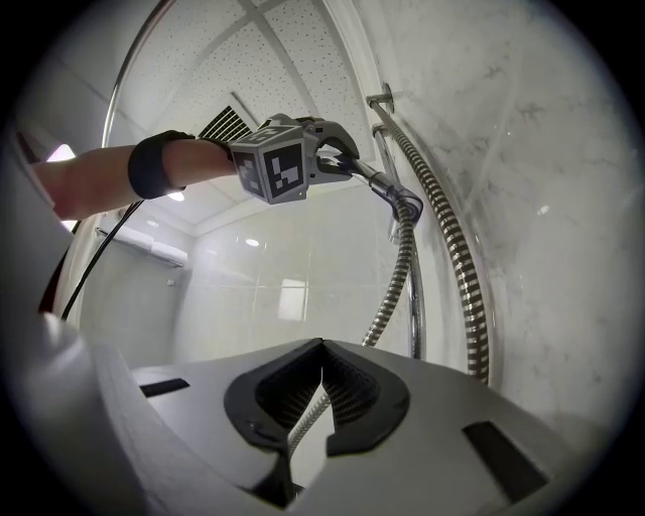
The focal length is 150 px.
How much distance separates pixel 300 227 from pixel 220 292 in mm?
533

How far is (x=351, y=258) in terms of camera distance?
0.479m

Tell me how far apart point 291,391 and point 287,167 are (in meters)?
0.203

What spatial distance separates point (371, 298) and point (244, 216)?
79.6cm

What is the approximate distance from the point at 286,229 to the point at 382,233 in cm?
38.8

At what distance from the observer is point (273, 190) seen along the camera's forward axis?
160mm

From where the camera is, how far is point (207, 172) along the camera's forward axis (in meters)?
0.166

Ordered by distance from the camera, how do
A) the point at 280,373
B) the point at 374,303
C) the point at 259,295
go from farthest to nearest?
the point at 259,295 > the point at 374,303 > the point at 280,373

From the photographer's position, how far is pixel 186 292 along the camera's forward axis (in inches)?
33.25

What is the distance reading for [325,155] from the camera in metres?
0.243

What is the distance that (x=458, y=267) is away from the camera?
9.0 cm

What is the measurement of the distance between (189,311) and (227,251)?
49.5 cm

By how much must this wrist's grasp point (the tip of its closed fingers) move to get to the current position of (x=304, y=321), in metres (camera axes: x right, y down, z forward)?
(-0.055, 0.141, 0.359)

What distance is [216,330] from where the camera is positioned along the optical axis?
0.613 meters

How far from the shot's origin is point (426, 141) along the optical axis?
15.0 centimetres

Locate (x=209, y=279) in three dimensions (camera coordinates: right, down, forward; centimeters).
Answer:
(-67.3, 10.6, 76.3)

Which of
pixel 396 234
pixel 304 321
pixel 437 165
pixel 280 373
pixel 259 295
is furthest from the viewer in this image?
pixel 259 295

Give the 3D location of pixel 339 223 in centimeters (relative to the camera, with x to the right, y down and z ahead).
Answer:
(5.4, -13.9, 54.1)

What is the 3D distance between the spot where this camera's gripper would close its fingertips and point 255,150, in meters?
0.172

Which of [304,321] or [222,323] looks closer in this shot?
[304,321]

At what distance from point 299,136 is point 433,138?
0.158 metres

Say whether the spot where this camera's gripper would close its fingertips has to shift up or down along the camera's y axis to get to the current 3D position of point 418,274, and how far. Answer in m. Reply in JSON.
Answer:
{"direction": "up", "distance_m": 0.036}

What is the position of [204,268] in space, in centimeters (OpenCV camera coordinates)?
(-77.0, 4.5, 82.7)

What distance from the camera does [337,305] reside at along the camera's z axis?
44.5 cm

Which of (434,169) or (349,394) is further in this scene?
(434,169)

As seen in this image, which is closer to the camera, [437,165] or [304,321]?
[437,165]

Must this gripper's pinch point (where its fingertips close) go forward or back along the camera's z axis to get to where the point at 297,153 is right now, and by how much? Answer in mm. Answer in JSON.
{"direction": "forward", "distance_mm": 47}
